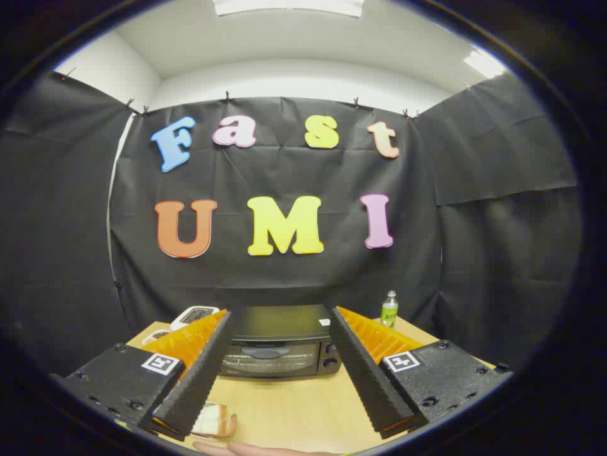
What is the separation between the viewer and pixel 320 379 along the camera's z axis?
1.336 feet

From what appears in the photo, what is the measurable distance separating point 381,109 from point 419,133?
356mm

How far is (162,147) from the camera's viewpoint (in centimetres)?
89.5

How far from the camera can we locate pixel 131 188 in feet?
2.603

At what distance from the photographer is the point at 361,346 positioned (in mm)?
88

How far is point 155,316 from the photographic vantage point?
71.4 centimetres

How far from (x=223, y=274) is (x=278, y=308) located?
372 millimetres

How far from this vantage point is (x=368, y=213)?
3.339ft

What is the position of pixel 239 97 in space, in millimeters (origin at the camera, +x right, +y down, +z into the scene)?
(-390, -1000, 1060)

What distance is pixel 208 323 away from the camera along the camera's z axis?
11.3cm

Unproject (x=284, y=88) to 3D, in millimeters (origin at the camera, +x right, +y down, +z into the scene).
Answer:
(-100, -1137, 1144)

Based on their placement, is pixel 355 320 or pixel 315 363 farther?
pixel 315 363

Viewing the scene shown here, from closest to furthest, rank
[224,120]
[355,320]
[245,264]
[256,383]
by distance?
[355,320] < [256,383] < [245,264] < [224,120]

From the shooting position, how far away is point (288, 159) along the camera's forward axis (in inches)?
40.44

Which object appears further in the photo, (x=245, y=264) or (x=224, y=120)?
(x=224, y=120)

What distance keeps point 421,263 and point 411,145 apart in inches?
35.03

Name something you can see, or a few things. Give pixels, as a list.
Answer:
- table (289, 405)

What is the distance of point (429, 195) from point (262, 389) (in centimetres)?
134.1
